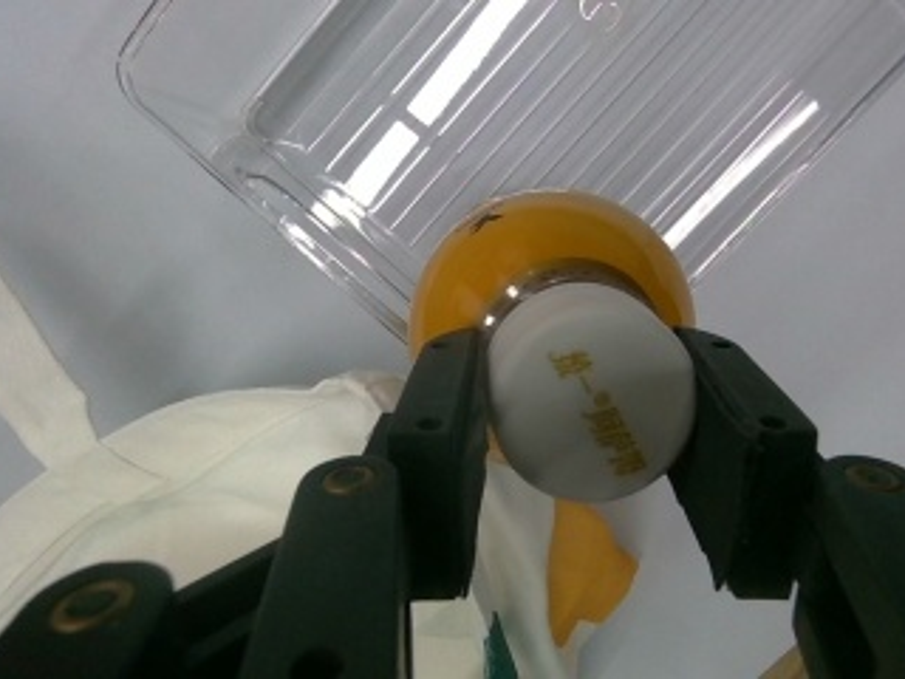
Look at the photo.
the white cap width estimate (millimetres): 30
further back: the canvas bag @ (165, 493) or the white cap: canvas bag
